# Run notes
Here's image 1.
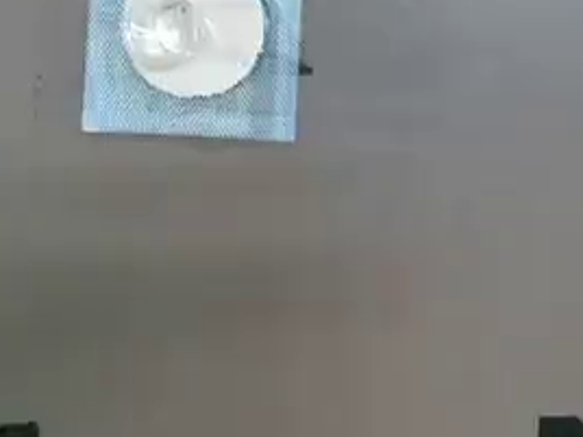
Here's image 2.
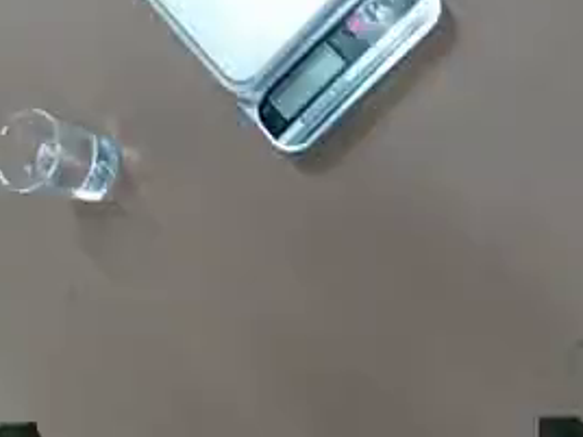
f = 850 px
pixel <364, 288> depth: 21.6 inches
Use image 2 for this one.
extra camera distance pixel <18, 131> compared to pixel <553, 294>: 6.8 inches
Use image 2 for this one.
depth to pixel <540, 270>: 19.9 inches
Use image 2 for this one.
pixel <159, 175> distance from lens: 24.6 inches
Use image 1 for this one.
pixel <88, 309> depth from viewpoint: 26.1 inches
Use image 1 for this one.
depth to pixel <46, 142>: 25.2 inches
